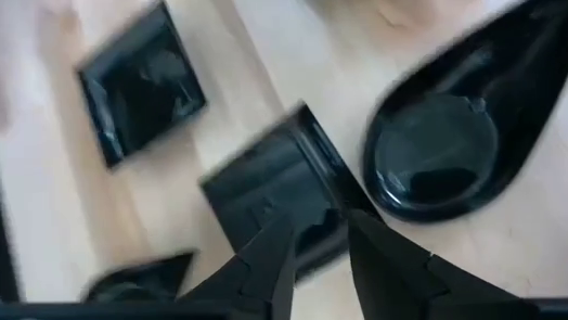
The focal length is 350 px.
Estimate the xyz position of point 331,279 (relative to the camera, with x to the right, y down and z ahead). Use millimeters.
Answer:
(19, 47, 136)

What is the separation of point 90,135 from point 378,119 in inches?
6.23

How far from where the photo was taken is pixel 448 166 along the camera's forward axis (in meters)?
0.12

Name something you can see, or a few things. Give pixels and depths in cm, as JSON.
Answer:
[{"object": "square plate", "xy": [287, 193], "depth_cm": 14.5}, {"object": "teardrop", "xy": [460, 128], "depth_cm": 11.6}]

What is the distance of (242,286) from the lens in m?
0.06

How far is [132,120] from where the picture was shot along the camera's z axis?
0.17 metres

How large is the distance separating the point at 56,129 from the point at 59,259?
0.245 feet

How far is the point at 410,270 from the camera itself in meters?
0.07

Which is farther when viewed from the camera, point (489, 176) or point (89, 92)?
point (89, 92)

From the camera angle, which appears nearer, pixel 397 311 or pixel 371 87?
pixel 397 311

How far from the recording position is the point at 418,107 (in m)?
0.12

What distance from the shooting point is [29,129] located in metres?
0.22

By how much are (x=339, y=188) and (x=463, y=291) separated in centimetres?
8.0

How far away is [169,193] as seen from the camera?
17.2 cm

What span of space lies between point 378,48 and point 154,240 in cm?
13.5

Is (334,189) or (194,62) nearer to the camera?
(334,189)

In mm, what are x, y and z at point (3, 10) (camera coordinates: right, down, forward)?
(-189, -101, 245)

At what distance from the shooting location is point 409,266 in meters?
0.07
